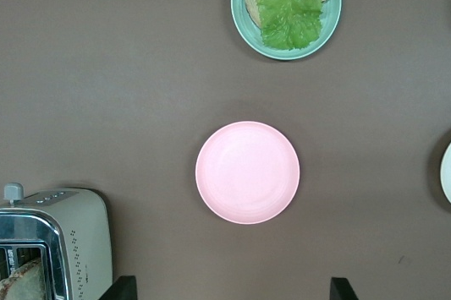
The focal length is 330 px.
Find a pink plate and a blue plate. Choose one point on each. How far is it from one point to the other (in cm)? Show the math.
Pink plate: pixel (248, 170), depth ~ 65.0 cm
Blue plate: pixel (331, 11), depth ~ 59.4 cm
Difference across the image ~ 32.7 cm
Depth difference = 65.0 - 59.4 = 5.6 cm
Total distance = sqrt(difference across the image**2 + depth difference**2) = sqrt(32.7**2 + 5.6**2) = 33.2 cm
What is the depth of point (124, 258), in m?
0.68
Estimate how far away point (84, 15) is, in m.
0.60
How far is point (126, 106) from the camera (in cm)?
62.7
